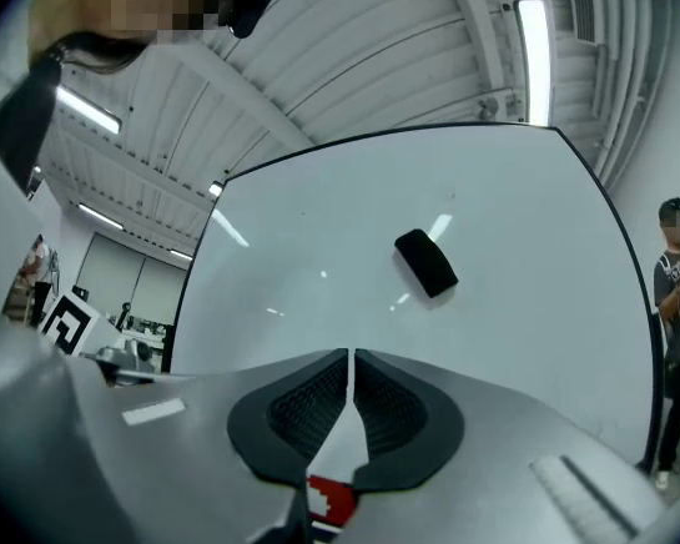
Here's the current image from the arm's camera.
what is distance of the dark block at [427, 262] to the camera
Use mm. 268
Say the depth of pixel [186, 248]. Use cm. 390.6
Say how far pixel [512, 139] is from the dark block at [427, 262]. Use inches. 17.1
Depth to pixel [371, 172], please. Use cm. 39.4
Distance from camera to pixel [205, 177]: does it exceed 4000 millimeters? No.
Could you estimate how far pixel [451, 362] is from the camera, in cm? 22.6
